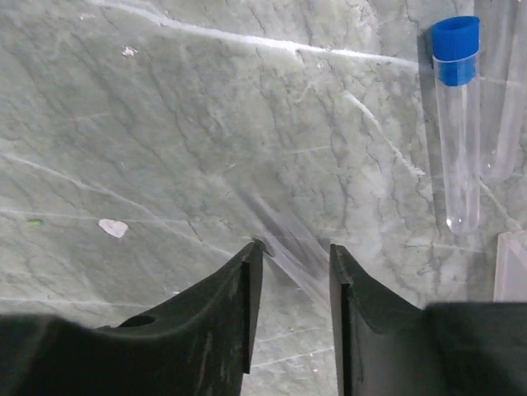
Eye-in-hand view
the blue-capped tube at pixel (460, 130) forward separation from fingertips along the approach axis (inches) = 0.9
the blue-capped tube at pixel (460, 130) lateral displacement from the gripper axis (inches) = right by 2.3
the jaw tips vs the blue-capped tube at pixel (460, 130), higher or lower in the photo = lower
